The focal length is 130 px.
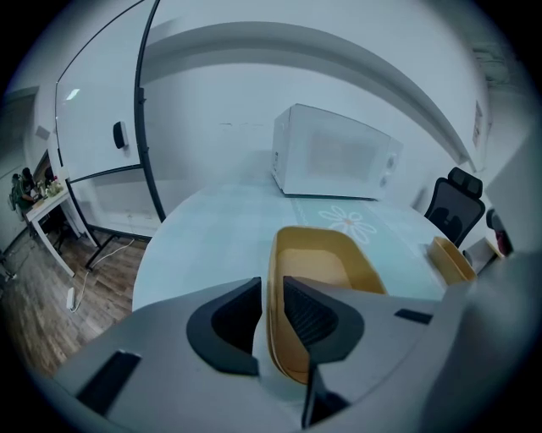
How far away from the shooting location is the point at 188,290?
136mm

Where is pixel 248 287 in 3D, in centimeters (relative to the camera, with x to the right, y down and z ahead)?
(-1.8, 5.4, 8.6)

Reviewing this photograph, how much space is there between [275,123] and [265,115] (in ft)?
0.627

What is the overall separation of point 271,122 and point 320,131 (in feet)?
1.403

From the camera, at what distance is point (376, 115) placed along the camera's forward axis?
54.3cm

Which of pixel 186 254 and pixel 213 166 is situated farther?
pixel 213 166

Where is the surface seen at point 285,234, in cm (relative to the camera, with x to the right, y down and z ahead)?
(1.8, 2.8, 17.3)

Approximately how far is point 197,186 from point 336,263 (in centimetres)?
85.0

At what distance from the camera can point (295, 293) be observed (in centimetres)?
8.4

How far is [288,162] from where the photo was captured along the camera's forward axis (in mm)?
326

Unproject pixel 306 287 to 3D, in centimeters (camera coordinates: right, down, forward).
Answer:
(2.5, 5.3, 8.3)

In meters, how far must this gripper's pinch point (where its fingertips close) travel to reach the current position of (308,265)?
0.073

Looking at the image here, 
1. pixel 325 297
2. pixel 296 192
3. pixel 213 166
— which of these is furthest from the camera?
pixel 213 166

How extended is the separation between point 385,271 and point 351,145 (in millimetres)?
334

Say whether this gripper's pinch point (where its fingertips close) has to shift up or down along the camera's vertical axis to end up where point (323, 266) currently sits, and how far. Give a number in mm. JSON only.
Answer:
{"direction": "down", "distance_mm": 20}

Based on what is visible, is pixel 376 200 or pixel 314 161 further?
pixel 376 200

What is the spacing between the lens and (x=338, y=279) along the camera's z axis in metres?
0.153

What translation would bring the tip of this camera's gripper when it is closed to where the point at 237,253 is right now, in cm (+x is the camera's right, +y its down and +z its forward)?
(-6.6, 1.0, 9.0)

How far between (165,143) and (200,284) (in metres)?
0.879

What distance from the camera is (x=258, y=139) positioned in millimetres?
634

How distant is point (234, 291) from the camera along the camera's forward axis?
0.257 feet

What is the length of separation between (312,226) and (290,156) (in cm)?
18.9

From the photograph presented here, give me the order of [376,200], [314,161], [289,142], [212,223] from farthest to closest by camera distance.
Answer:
[376,200] > [314,161] > [289,142] > [212,223]

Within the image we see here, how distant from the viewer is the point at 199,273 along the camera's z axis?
0.160 m

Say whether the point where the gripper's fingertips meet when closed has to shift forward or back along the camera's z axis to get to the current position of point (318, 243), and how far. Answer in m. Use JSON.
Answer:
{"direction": "forward", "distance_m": 0.071}

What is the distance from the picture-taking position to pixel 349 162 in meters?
0.342

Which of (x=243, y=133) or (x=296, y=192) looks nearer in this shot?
(x=296, y=192)
